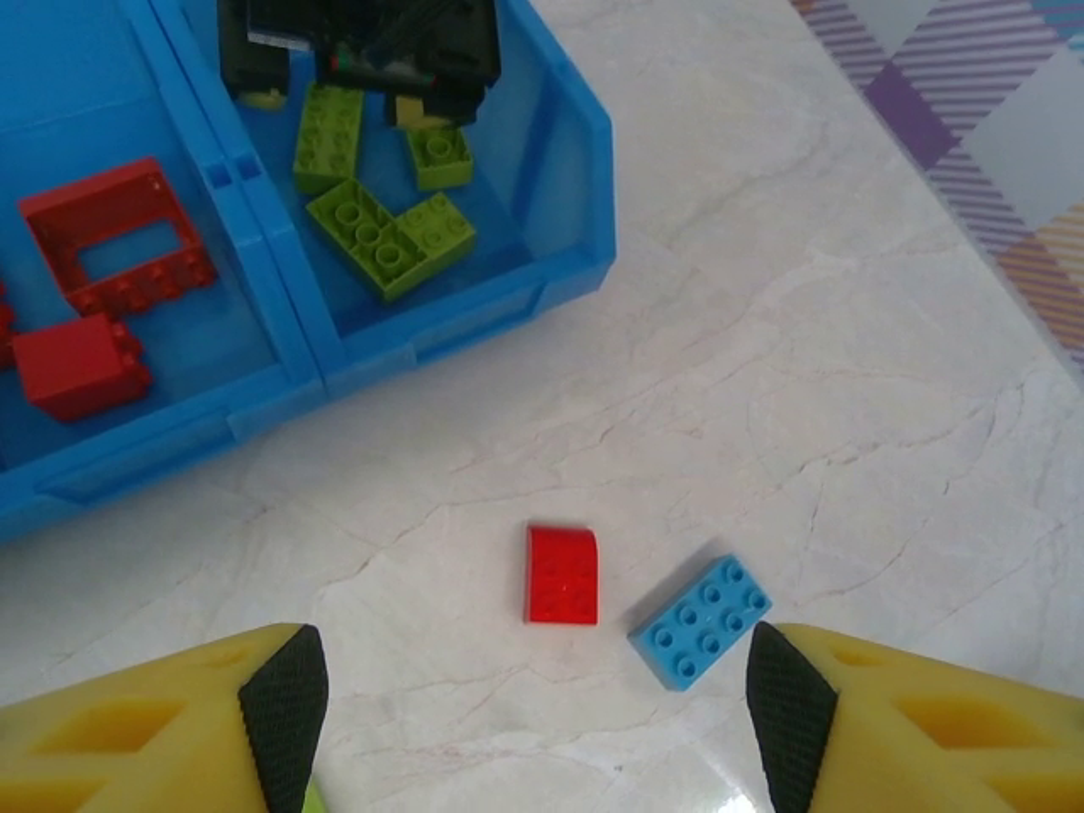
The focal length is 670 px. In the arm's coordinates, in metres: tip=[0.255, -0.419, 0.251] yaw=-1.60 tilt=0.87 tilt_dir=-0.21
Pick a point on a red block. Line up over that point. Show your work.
Red block: at (77, 363)
Where the gripper would land: (434, 679)
Error right in the image ≈ -0.162 m
Error up in the image ≈ 0.127 m
Image right, in the arm's axes = (cos(yaw), sin(yaw)) = (cos(-1.60), sin(-1.60)) = (-0.029, -1.000)
Image up, in the arm's axes = (-sin(yaw), cos(yaw)) = (1.000, -0.029)
Move = error right × image right + error up × image up = -0.162 × (-0.029, -1.000) + 0.127 × (1.000, -0.029) = (0.132, 0.158) m
New position = tip + move = (0.255, -0.419) + (0.132, 0.158) = (0.387, -0.261) m
Distance to move = √(0.132² + 0.158²) = 0.206 m
Lined up before moving (within 0.02 m)? 0.206 ≥ 0.02, so no
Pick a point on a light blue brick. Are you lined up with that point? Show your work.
Light blue brick: at (698, 622)
Where the gripper would land: (434, 679)
Error right in the image ≈ 0.119 m
Error up in the image ≈ 0.023 m
Image right, in the arm's axes = (cos(yaw), sin(yaw)) = (cos(-1.60), sin(-1.60)) = (-0.029, -1.000)
Image up, in the arm's axes = (-sin(yaw), cos(yaw)) = (1.000, -0.029)
Move = error right × image right + error up × image up = 0.119 × (-0.029, -1.000) + 0.023 × (1.000, -0.029) = (0.020, -0.120) m
New position = tip + move = (0.255, -0.419) + (0.020, -0.120) = (0.275, -0.539) m
Distance to move = √(0.020² + (-0.120)²) = 0.122 m
Lined up (within 0.02 m)? 0.122 ≥ 0.02, so no
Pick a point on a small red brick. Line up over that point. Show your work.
Small red brick: at (563, 575)
Where the gripper would land: (434, 679)
Error right in the image ≈ 0.057 m
Error up in the image ≈ 0.046 m
Image right, in the arm's axes = (cos(yaw), sin(yaw)) = (cos(-1.60), sin(-1.60)) = (-0.029, -1.000)
Image up, in the arm's axes = (-sin(yaw), cos(yaw)) = (1.000, -0.029)
Move = error right × image right + error up × image up = 0.057 × (-0.029, -1.000) + 0.046 × (1.000, -0.029) = (0.044, -0.058) m
New position = tip + move = (0.255, -0.419) + (0.044, -0.058) = (0.299, -0.477) m
Distance to move = √(0.044² + (-0.058)²) = 0.073 m
Lined up before moving (within 0.02 m)? 0.073 ≥ 0.02, so no
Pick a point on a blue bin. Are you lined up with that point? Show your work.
Blue bin: at (568, 204)
Where the gripper would land: (434, 679)
Error right in the image ≈ 0.050 m
Error up in the image ≈ 0.213 m
Image right, in the arm's axes = (cos(yaw), sin(yaw)) = (cos(-1.60), sin(-1.60)) = (-0.029, -1.000)
Image up, in the arm's axes = (-sin(yaw), cos(yaw)) = (1.000, -0.029)
Move = error right × image right + error up × image up = 0.050 × (-0.029, -1.000) + 0.213 × (1.000, -0.029) = (0.212, -0.056) m
New position = tip + move = (0.255, -0.419) + (0.212, -0.056) = (0.467, -0.475) m
Distance to move = √(0.212² + (-0.056)²) = 0.219 m
Lined up (within 0.02 m)? 0.219 ≥ 0.02, so no
